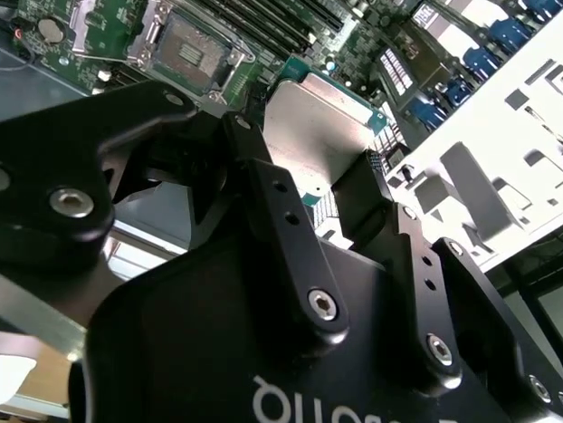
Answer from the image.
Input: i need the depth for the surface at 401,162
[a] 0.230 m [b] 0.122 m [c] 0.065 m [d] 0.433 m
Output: [a] 0.230 m
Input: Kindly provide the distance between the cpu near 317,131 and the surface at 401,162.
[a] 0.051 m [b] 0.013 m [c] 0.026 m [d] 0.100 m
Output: [d] 0.100 m
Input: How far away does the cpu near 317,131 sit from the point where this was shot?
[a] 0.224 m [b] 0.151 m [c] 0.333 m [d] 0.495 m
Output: [b] 0.151 m
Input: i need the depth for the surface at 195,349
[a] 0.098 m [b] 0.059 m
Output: [b] 0.059 m
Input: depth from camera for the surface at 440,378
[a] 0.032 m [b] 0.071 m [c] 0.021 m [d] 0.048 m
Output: [b] 0.071 m
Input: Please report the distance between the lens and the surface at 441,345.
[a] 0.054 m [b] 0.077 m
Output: [b] 0.077 m
